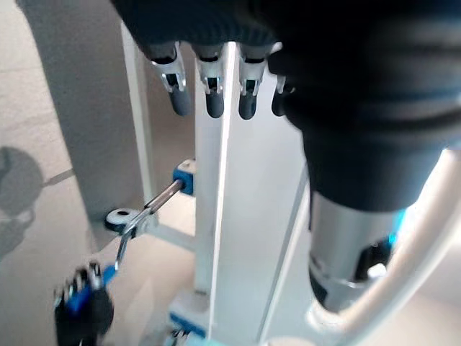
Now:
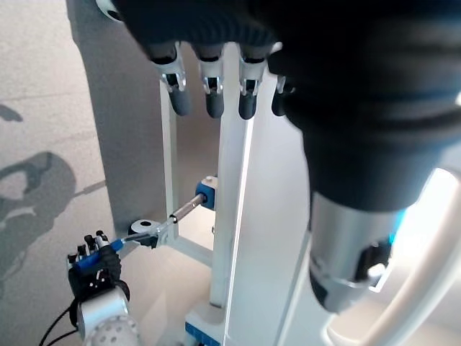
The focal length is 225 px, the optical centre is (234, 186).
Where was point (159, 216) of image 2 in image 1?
[137, 204]
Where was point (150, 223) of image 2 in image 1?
[127, 213]
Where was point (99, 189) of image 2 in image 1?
[67, 178]
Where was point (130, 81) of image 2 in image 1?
[91, 54]
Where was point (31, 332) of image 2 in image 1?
[8, 332]
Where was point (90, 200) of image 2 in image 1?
[58, 191]
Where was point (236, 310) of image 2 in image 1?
[222, 296]
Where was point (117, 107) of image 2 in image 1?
[78, 85]
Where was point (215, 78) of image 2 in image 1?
on the gripper
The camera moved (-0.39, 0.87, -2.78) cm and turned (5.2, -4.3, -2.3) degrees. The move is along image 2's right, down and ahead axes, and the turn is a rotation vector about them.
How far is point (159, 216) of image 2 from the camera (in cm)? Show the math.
Same point in image 1: (137, 204)
Lens distortion: small
Corrected for the turn = (137, 204) rotated by (-5.2, 4.3, 2.3) degrees = (155, 220)
Parallax in x = 155 - 159 = -4 px, too small to triangulate
Depth by eye ≈ 87.6 cm
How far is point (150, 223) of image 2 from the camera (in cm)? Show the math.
Same point in image 1: (127, 213)
Lens distortion: small
Corrected for the turn = (127, 213) rotated by (-5.2, 4.3, 2.3) degrees = (144, 229)
Parallax in x = 144 - 150 = -6 px, too small to triangulate
Depth by eye ≈ 82.0 cm
